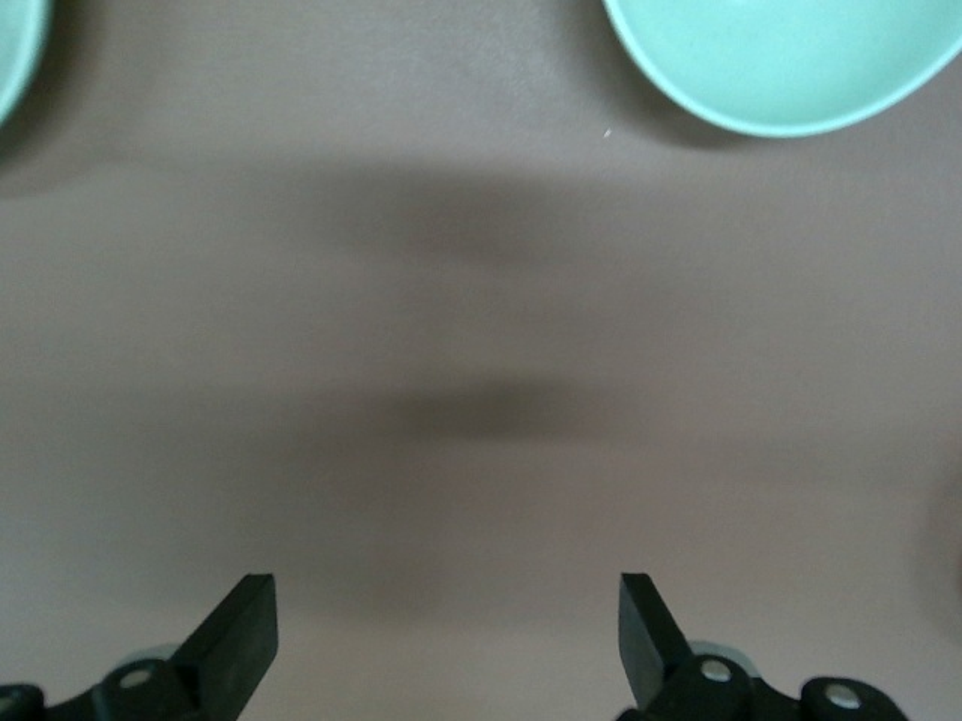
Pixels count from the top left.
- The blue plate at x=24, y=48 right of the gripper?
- No
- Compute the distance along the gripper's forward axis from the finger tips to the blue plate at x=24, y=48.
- About 0.053m
